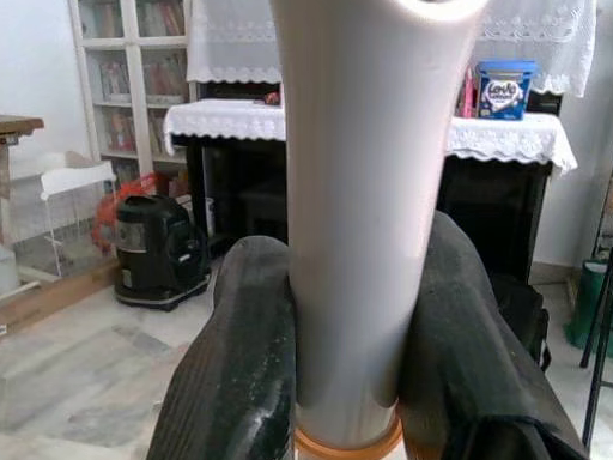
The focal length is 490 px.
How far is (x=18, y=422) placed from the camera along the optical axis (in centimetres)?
119.3

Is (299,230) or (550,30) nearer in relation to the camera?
(299,230)

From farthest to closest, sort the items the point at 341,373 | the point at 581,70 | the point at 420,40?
1. the point at 581,70
2. the point at 341,373
3. the point at 420,40

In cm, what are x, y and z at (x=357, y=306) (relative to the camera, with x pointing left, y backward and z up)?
(-0.7, -7.0, -1.1)

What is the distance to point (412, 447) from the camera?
78 millimetres

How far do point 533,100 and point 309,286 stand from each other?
169.3cm

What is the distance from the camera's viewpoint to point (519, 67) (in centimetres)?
136.4

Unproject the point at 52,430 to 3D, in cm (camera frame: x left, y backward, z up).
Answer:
(62.0, -116.9, -48.9)

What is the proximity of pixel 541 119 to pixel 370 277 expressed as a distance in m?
1.591

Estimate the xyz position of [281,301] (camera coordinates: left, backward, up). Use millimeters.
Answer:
(4, -77, -11)

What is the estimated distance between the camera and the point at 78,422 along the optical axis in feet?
3.922

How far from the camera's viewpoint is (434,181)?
66mm

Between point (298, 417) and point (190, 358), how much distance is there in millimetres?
25

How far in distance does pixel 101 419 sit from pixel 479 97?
4.450 feet

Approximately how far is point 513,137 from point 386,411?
1466 mm

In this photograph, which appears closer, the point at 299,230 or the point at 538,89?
the point at 299,230

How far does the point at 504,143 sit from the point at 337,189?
148.5 cm

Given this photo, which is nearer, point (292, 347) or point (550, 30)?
point (292, 347)

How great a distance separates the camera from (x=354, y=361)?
0.076m

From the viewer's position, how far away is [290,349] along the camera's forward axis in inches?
2.72

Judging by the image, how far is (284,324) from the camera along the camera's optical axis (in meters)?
0.072

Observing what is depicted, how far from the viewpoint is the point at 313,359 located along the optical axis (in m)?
0.078

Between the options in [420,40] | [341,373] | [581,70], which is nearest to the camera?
[420,40]
